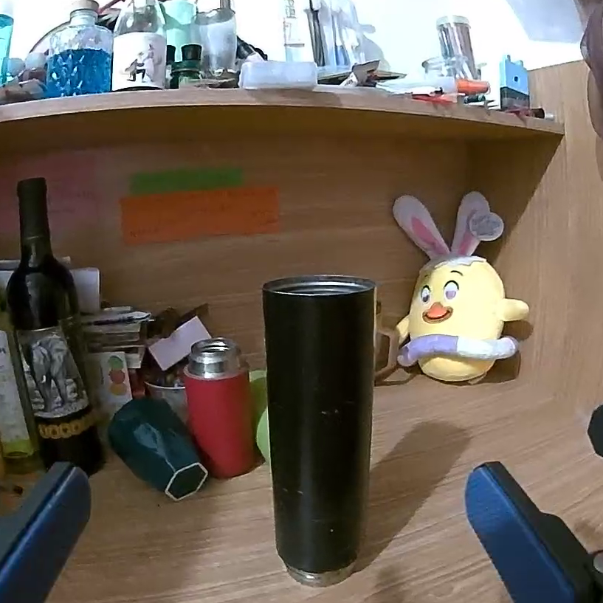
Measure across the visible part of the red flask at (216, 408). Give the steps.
Actual span ~ 6.0 cm
Endpoints: (188, 411), (252, 405)
Apparent span = sqrt((252 - 188)**2 + (411 - 405)**2) = 64 px
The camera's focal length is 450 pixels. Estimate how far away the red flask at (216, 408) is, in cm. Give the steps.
Distance from the camera = focal length * actual span / apparent span = 450 * 6.0 / 64 = 42.2 cm
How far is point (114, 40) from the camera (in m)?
0.332
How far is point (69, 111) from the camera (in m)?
0.306
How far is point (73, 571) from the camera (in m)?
0.293
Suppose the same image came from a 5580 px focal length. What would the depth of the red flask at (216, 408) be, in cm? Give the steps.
Distance from the camera = focal length * actual span / apparent span = 5580 * 6.0 / 64 = 523.1 cm
